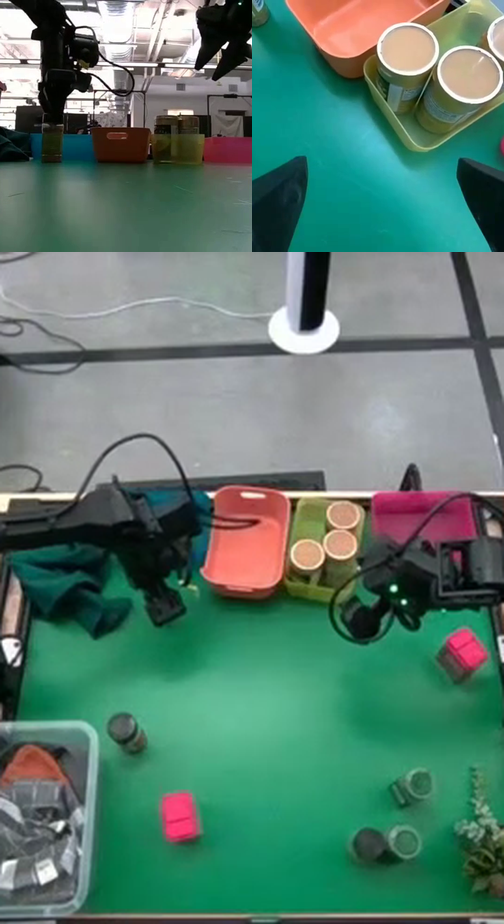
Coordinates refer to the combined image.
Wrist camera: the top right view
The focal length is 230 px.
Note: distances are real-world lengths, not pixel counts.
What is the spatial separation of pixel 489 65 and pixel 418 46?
6.7 cm

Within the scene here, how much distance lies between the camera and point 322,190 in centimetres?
28.8

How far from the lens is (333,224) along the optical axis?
10.87 inches

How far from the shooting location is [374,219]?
279mm

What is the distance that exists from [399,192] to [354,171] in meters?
0.06

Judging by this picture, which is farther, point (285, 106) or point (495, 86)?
point (285, 106)

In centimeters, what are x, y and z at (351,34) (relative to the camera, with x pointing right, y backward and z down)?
(-4.2, -34.9, -14.1)

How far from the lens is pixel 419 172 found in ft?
0.97

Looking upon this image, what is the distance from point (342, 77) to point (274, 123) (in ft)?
0.39

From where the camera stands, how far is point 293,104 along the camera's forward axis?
0.32 m

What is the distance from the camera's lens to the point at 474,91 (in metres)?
0.21

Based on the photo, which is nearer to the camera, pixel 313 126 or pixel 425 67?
pixel 425 67

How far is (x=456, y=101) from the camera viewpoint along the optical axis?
207 mm

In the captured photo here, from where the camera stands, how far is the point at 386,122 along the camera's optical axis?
317 mm

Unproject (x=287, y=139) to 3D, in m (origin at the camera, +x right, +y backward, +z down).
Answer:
(-0.124, -0.306, 0.019)

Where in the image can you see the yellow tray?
(416, 140)

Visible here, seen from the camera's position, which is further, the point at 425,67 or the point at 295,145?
the point at 295,145

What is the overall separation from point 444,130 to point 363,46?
17.3cm
